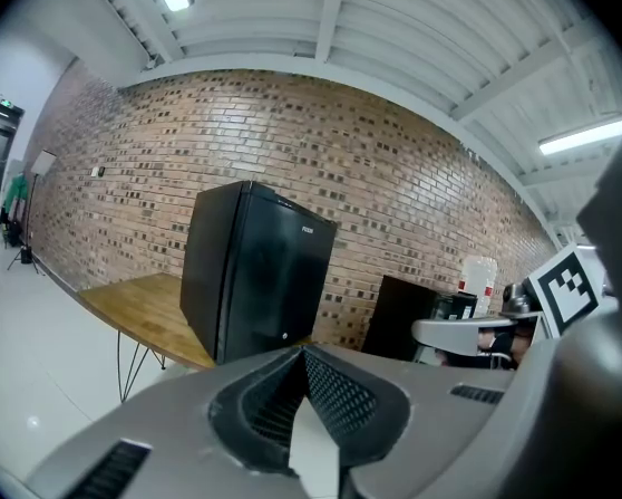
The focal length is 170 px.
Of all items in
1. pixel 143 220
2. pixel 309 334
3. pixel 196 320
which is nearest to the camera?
pixel 196 320

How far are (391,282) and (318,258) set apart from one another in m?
0.560

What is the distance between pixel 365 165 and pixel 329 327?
3.831 feet

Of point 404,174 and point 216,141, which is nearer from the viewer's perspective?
point 216,141

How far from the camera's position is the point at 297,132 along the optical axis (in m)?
1.037

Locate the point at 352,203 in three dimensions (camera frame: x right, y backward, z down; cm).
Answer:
(28.2, -110.6, -30.7)

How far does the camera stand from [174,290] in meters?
0.716

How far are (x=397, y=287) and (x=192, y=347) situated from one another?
94.5cm

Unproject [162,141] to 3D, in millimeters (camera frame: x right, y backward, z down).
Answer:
(-1145, -903, -869)

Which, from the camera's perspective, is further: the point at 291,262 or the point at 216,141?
the point at 216,141

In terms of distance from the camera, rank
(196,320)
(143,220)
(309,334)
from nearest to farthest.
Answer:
1. (196,320)
2. (309,334)
3. (143,220)

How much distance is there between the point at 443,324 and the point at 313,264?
0.454 meters

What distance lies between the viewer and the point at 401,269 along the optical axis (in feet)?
3.853

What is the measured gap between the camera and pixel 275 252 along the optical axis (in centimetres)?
41.8

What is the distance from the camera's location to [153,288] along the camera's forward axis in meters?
0.644

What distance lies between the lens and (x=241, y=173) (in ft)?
3.304

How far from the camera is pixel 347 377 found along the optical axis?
61 mm

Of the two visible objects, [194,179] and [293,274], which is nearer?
[293,274]

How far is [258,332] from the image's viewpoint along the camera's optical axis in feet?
1.345

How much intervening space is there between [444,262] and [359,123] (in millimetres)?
1295

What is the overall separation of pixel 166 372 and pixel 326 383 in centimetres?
152.3

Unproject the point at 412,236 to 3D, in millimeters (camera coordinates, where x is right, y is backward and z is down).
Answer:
(766, -1175, -103)

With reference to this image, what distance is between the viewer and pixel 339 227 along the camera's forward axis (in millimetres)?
1102
